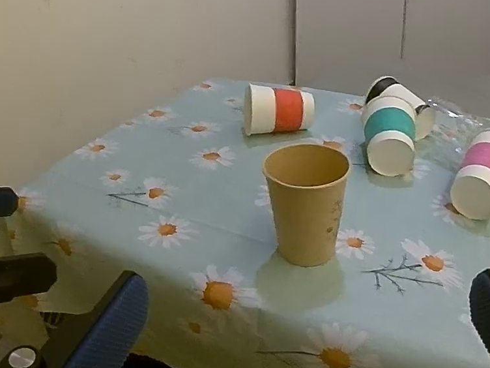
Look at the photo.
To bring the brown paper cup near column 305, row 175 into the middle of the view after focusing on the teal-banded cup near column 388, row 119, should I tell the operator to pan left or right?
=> left
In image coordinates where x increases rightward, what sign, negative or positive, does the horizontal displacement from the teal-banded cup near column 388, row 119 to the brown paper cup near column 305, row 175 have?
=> negative
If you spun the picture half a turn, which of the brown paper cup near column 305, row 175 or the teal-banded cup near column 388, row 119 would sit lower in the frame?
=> the teal-banded cup
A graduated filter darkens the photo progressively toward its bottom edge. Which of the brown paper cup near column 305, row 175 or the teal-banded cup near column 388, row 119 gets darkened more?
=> the brown paper cup
